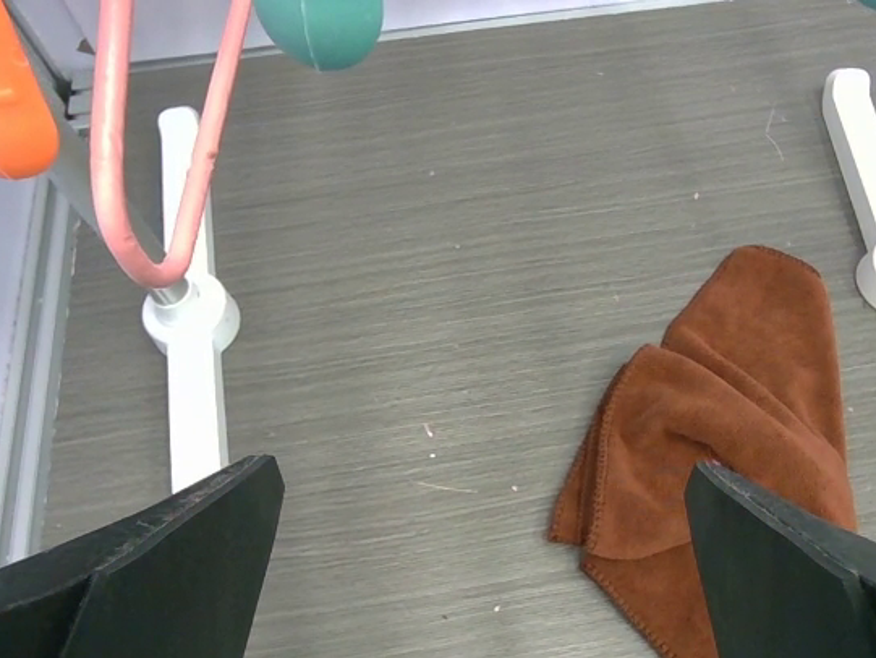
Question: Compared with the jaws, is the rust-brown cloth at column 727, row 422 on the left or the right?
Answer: right

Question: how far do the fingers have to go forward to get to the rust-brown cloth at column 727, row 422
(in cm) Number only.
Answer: 15

